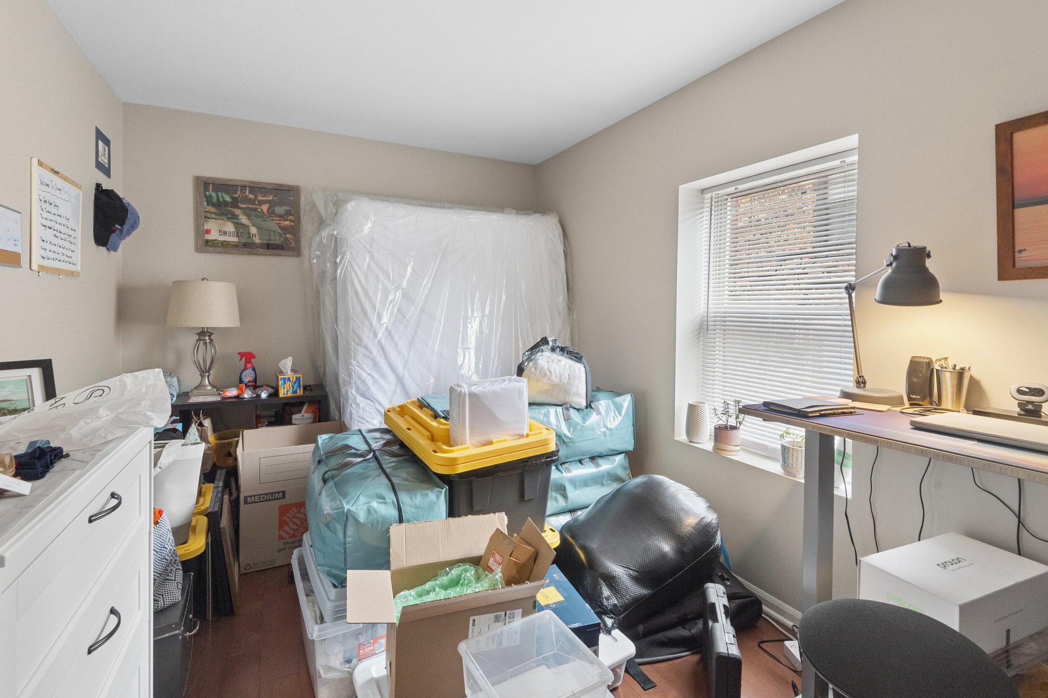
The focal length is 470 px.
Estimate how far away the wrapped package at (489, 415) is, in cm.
192.5
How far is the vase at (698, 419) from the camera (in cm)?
238.3
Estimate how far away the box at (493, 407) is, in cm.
192.5
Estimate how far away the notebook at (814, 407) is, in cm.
131.0
